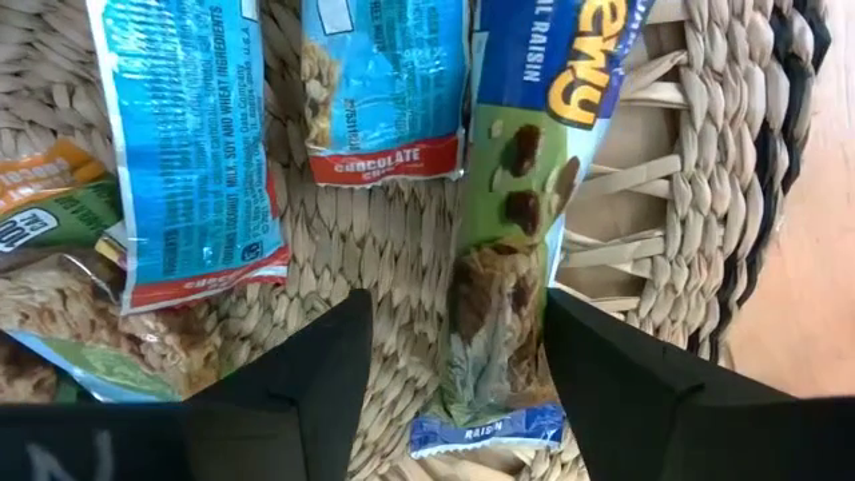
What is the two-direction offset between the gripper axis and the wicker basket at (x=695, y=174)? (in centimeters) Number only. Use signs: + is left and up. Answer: -5.4, 3.4
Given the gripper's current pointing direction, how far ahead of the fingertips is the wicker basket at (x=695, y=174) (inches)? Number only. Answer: 0.2
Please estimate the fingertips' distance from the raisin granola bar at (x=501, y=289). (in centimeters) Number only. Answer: 2.3
